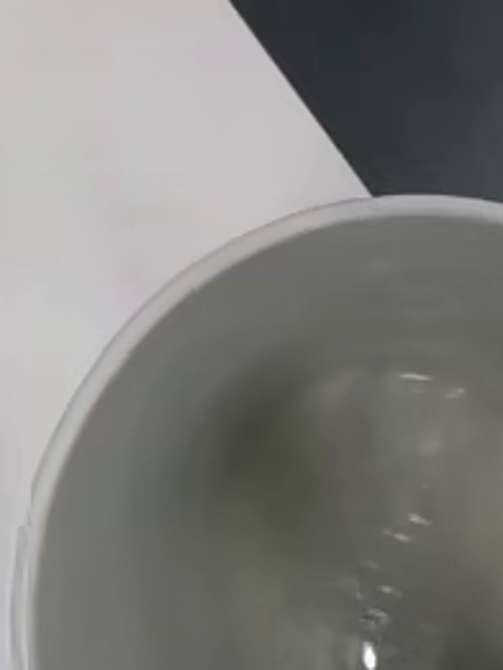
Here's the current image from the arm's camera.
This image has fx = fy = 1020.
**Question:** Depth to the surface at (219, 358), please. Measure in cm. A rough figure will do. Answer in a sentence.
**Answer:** The distance between the lens and the surface at (219, 358) is 35 cm.

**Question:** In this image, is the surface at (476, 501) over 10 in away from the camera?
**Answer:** Yes.

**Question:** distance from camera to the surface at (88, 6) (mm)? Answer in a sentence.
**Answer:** The distance from the camera to the surface at (88, 6) is 532 mm.

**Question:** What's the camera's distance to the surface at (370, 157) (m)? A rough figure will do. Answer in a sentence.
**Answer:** The surface at (370, 157) lies at roughly 1.26 m from the camera.

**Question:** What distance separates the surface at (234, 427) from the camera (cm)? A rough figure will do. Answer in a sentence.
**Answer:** The range from the camera to the surface at (234, 427) is 44 cm.

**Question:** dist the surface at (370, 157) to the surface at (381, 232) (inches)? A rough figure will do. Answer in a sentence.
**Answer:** The segment joining the surface at (370, 157) and the surface at (381, 232) has a length of 40 in.

